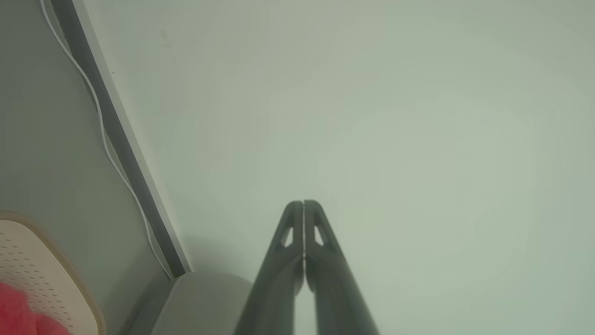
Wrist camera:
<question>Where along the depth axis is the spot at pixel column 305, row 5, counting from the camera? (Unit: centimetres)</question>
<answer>Around 55 cm.</answer>
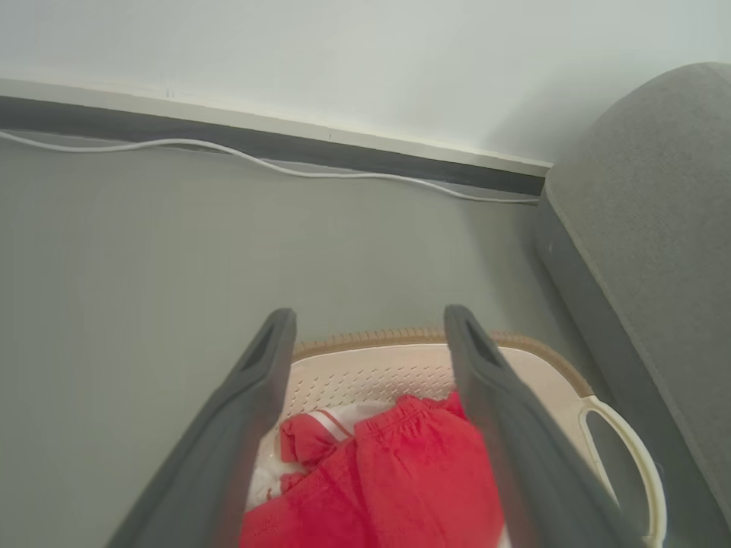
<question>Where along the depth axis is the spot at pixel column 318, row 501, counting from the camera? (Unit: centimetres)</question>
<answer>Around 28 cm.</answer>
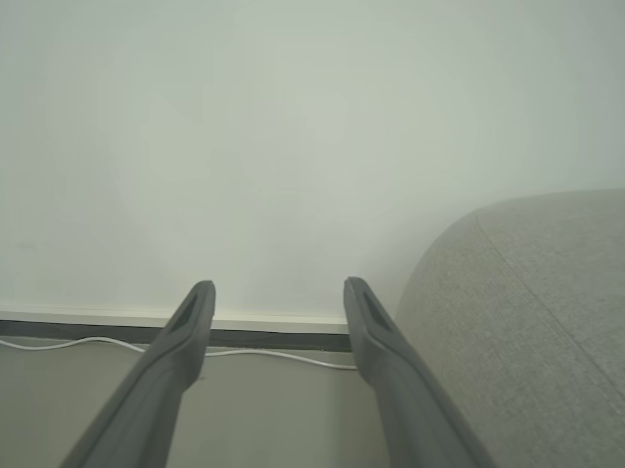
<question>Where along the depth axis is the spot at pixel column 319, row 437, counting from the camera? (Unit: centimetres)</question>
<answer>Around 43 cm.</answer>
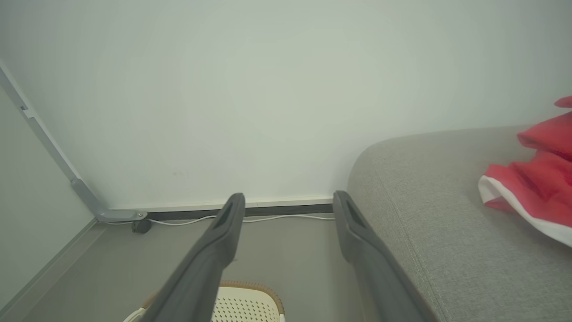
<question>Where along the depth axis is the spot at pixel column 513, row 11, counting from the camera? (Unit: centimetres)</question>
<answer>Around 44 cm.</answer>
